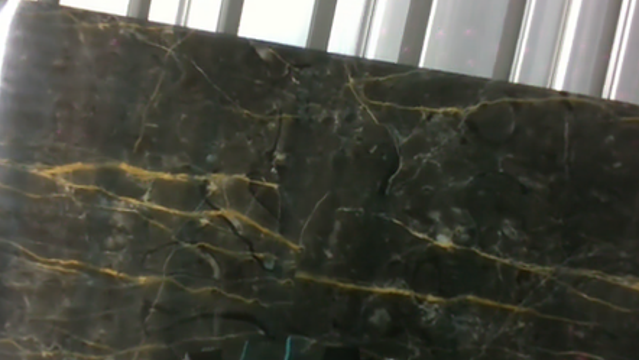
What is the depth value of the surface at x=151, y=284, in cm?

It's about 28.3 centimetres away.

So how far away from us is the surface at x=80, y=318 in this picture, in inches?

11.2 inches.

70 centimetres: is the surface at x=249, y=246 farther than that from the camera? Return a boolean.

False

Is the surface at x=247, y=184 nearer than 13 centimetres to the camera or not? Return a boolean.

False

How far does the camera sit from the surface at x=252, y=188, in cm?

Around 28.2 centimetres.

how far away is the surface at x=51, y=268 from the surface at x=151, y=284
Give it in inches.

Estimated: 1.8 inches.

